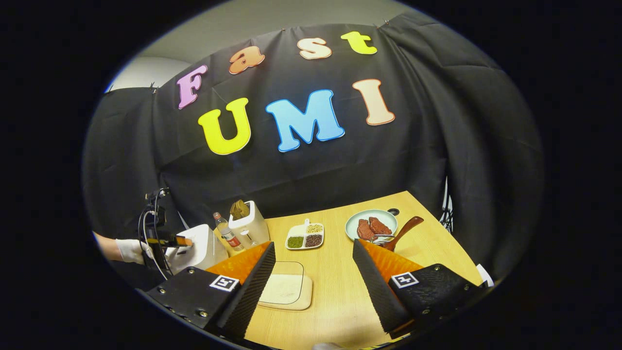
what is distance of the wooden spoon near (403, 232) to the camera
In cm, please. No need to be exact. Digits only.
32
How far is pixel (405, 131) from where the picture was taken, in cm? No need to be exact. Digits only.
72
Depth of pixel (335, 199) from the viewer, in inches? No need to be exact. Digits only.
33
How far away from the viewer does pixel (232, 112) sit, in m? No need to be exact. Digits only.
0.69
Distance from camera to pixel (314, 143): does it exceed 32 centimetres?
yes
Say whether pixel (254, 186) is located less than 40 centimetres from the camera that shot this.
no
